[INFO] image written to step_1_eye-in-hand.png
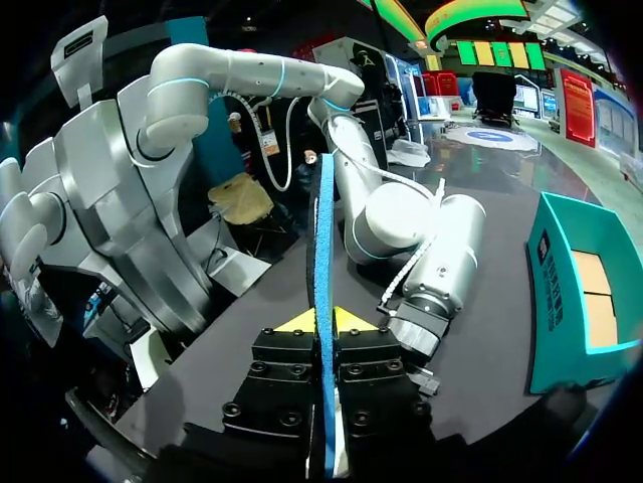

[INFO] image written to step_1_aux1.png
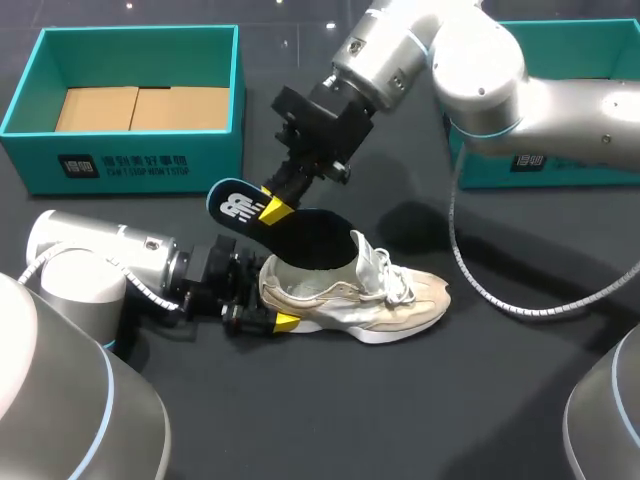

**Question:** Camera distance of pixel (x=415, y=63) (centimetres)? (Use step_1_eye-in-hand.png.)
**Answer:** 514.0

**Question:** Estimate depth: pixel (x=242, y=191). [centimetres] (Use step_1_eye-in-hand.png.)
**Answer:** 212.7

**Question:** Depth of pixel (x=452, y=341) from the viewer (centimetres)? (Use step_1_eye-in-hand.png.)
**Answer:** 26.2

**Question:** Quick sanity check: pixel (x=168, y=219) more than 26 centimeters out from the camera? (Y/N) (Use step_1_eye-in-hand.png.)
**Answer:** Y

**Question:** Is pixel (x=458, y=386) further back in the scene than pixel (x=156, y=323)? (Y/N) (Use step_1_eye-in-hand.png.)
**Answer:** N

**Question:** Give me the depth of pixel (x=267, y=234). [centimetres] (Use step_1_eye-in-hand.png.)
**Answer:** 220.6

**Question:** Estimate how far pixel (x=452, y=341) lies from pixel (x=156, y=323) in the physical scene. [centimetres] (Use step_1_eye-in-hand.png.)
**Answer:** 91.4

